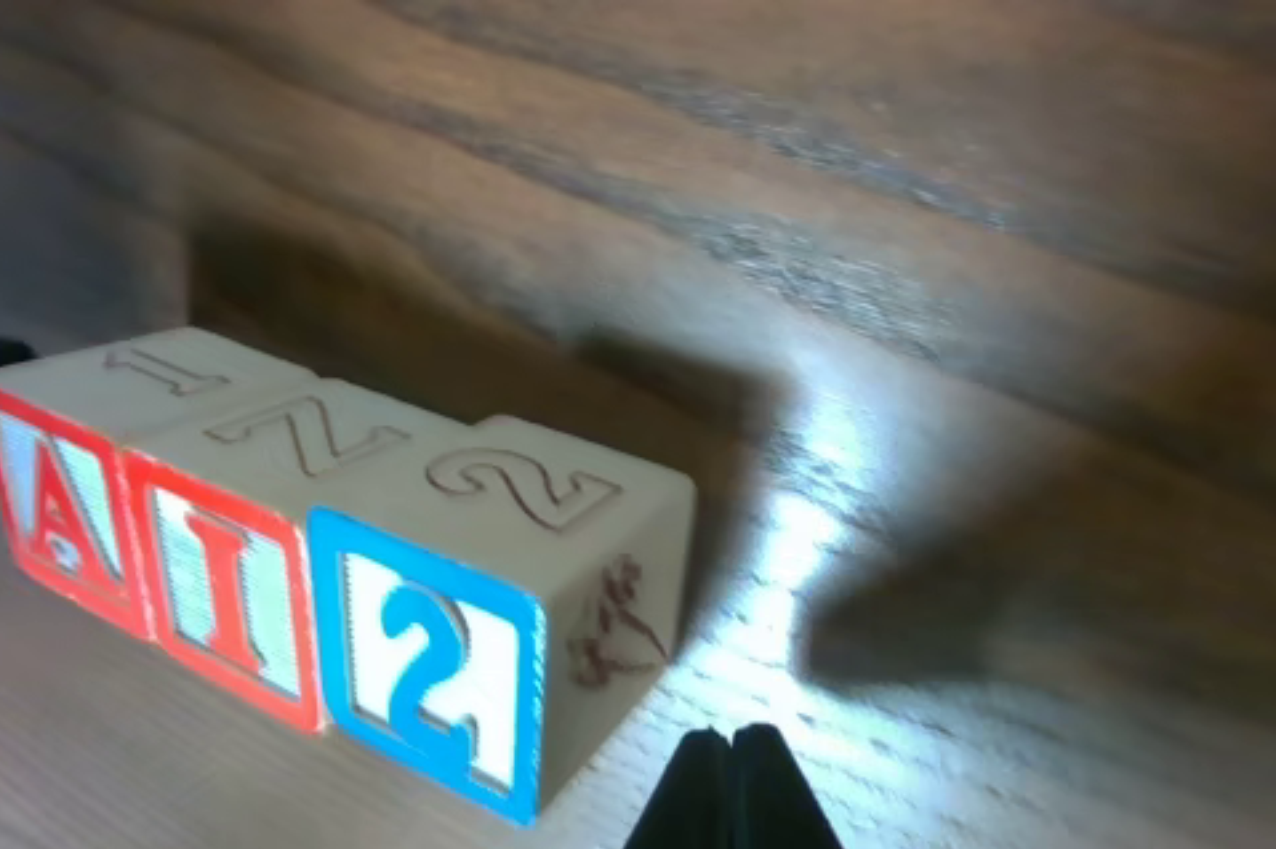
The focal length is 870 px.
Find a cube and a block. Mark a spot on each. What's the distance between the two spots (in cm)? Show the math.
Cube: at (233, 469), depth ≈ 9.3 cm
Block: at (67, 403), depth ≈ 10.3 cm
Gap in the image plane ≈ 2.7 cm
Depth gap = 10.3 - 9.3 = 1.0 cm
Distance = √(gap in the image plane² + depth gap²) = √(2.7² + 1.0²) = 2.9 cm
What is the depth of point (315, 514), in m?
0.085
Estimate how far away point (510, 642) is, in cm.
8.0
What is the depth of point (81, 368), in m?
0.111
